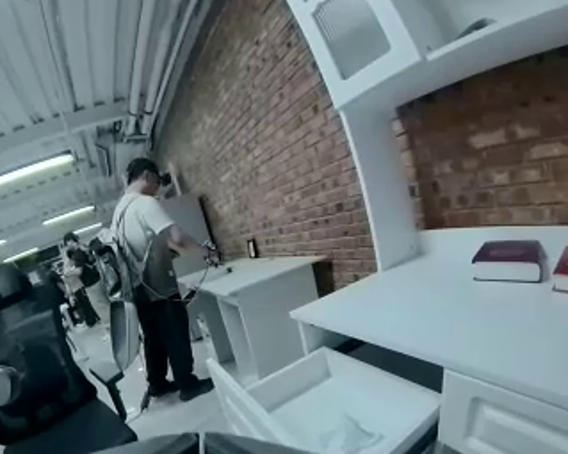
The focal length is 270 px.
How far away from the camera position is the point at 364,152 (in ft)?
2.866

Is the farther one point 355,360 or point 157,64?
point 157,64

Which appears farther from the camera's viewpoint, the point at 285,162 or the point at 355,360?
the point at 285,162

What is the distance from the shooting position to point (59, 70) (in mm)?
1808

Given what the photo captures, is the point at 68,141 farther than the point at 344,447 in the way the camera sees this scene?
Yes

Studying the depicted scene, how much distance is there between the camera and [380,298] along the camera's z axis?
2.150 ft

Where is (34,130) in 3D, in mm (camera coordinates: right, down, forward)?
(-2609, -1285, 2203)

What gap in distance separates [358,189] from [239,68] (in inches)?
43.57

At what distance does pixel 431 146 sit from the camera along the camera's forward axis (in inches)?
37.44

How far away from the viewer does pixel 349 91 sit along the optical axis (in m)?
0.791

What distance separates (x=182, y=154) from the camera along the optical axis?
2854 mm

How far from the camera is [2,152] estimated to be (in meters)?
1.958

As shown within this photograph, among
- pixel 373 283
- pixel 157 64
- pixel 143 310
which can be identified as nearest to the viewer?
pixel 373 283

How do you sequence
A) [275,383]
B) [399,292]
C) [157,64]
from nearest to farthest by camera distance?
[275,383]
[399,292]
[157,64]

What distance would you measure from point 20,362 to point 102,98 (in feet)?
9.951

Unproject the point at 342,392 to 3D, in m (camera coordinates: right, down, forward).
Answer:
(0.164, 0.385, 0.589)

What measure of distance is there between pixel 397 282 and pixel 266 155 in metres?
1.222

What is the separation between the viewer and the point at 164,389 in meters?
1.577

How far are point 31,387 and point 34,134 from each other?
2935 mm

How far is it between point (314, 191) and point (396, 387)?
3.622 feet

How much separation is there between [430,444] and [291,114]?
1.460m

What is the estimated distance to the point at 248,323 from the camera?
1.205m

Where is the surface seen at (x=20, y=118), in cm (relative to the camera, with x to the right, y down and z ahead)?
(-259.2, -137.7, 198.5)
